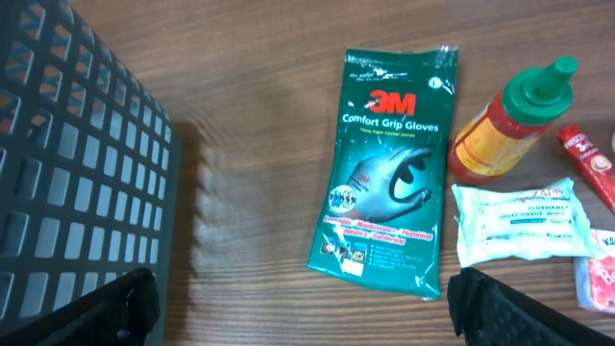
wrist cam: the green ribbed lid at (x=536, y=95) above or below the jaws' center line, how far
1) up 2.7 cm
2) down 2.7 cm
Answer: 1) up 2.7 cm
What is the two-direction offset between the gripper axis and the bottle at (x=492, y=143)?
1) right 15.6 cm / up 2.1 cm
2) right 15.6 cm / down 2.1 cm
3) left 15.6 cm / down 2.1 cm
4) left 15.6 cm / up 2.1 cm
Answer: 2) right 15.6 cm / down 2.1 cm
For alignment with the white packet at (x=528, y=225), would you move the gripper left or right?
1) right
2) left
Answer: 1) right
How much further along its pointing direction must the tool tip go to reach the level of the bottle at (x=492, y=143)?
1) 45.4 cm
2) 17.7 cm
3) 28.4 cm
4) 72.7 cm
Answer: 2) 17.7 cm
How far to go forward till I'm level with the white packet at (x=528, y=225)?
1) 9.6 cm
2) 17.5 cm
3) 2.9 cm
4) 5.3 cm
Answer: 2) 17.5 cm
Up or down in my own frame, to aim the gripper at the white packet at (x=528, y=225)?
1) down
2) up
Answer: 1) down
